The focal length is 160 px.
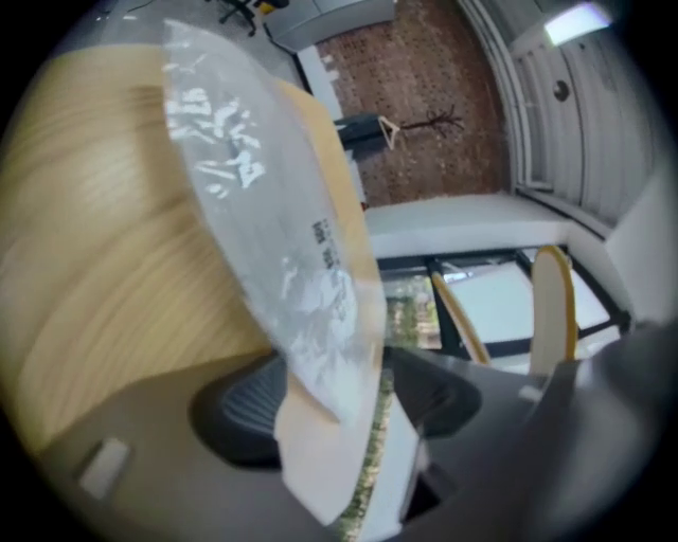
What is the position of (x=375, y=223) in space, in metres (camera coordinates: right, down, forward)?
(0.374, -0.509, 1.636)

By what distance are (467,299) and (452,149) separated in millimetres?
1930

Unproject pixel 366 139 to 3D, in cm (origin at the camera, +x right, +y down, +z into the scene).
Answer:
(31.0, -161.2, 159.2)

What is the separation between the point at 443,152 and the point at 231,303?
2592 millimetres

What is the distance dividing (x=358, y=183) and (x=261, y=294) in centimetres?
245.0

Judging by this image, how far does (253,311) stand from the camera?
3.45 inches

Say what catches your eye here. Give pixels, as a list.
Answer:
- bag [266, 212]

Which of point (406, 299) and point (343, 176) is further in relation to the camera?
point (406, 299)

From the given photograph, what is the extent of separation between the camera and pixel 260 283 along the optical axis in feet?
0.305

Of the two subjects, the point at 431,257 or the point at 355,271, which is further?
the point at 431,257

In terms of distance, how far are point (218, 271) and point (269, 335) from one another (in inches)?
2.03

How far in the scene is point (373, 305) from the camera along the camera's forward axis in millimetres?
385

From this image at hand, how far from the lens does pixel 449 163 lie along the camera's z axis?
1.627m

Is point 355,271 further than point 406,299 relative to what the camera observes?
No

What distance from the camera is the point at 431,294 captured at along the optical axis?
1211mm

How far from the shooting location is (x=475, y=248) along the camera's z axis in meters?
1.153

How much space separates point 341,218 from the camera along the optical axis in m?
0.246

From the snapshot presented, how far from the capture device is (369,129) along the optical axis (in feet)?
4.816
